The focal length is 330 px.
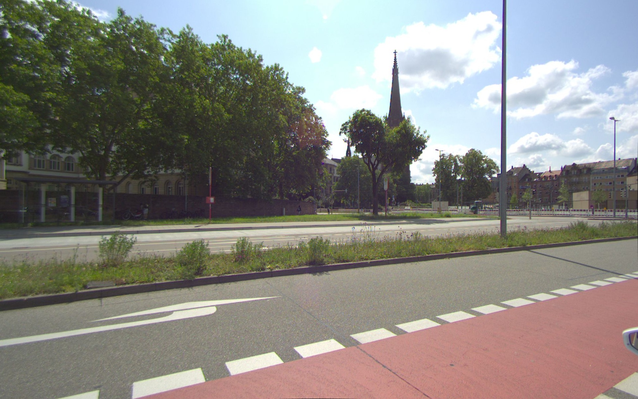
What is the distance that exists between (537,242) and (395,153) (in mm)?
22040

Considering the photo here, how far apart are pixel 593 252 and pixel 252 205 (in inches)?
1453

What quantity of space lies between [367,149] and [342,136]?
292 cm

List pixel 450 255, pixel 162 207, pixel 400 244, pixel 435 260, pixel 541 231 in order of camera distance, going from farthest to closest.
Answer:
pixel 162 207
pixel 541 231
pixel 400 244
pixel 450 255
pixel 435 260

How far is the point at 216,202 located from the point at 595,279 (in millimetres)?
35296

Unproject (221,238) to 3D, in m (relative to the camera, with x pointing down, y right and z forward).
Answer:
(1.48, -4.26, 13.87)

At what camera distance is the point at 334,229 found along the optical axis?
19.2 meters

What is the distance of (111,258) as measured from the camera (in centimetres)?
642

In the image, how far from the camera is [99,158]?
26791 mm

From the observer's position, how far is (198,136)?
1178 inches

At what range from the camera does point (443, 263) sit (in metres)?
7.77

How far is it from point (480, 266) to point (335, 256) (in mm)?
3299

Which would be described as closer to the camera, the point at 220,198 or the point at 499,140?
the point at 499,140

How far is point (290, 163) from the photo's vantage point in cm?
4799

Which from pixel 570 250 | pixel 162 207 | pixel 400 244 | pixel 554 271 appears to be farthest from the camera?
pixel 162 207

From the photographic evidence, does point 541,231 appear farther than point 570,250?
Yes

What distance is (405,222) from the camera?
24.5m

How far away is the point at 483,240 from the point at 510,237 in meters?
1.46

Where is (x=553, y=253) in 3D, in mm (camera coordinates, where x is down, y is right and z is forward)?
(1434, 6690, 9416)

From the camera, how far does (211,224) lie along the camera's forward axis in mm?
19193

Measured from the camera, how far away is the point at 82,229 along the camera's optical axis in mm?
15770

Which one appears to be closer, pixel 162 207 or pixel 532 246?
pixel 532 246

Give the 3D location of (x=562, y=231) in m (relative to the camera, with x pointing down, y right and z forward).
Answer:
(1.23, 10.37, 14.11)
